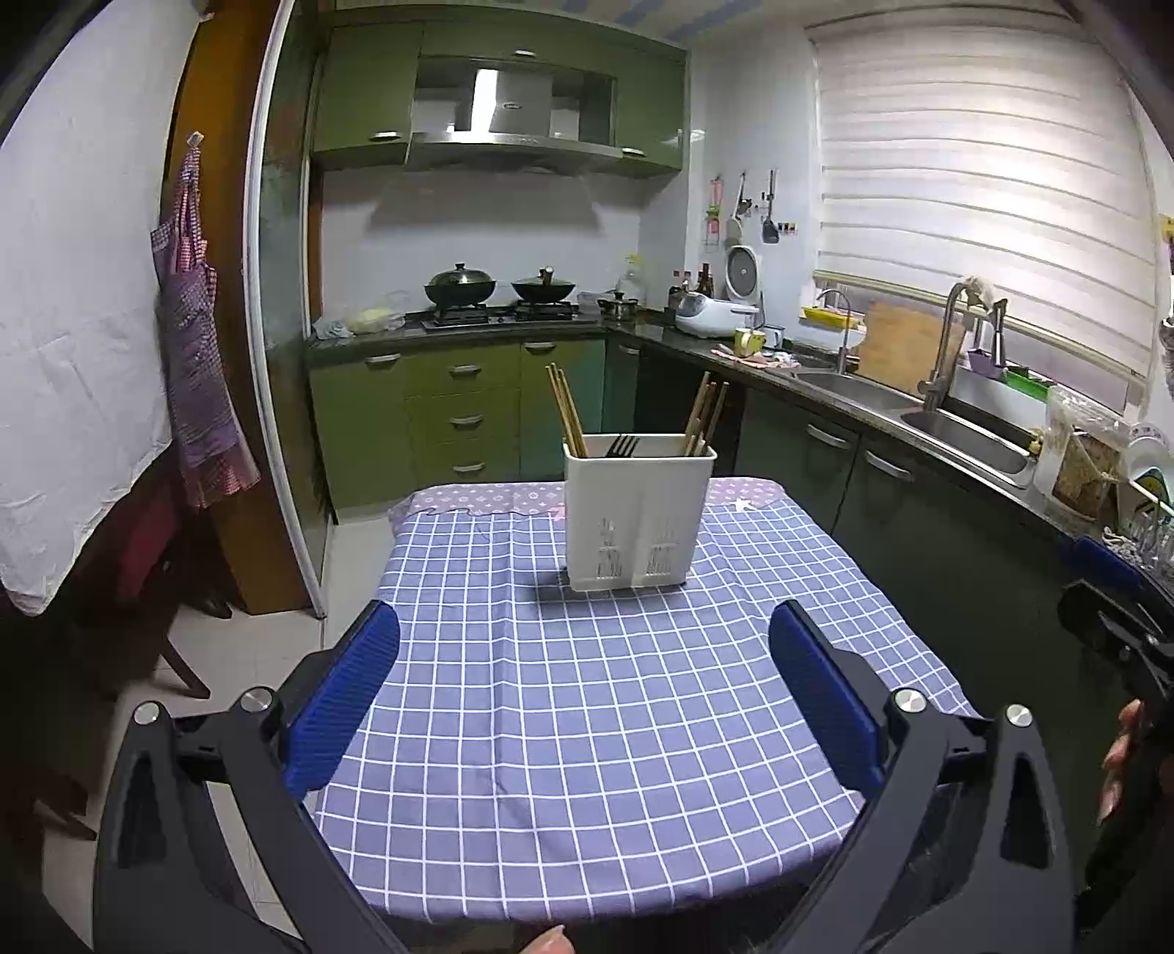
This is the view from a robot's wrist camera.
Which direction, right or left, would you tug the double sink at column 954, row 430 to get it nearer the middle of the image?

Left.

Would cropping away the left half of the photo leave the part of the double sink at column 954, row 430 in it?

Yes.

